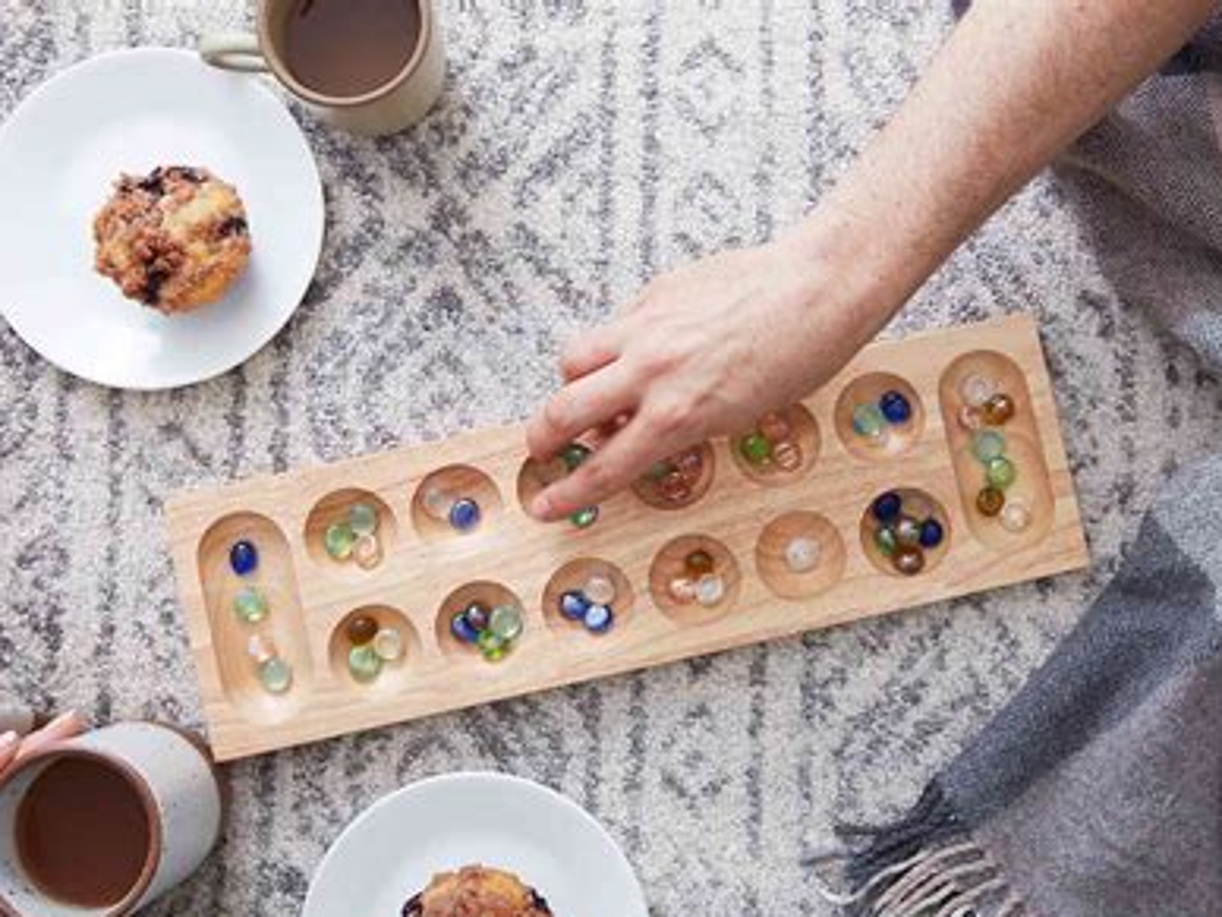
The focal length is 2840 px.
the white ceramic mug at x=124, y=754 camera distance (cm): 130.3
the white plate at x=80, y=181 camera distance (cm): 138.4
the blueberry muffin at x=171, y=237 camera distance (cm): 133.9
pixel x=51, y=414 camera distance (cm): 140.5
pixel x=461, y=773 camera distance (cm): 134.4
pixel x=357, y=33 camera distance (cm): 133.8
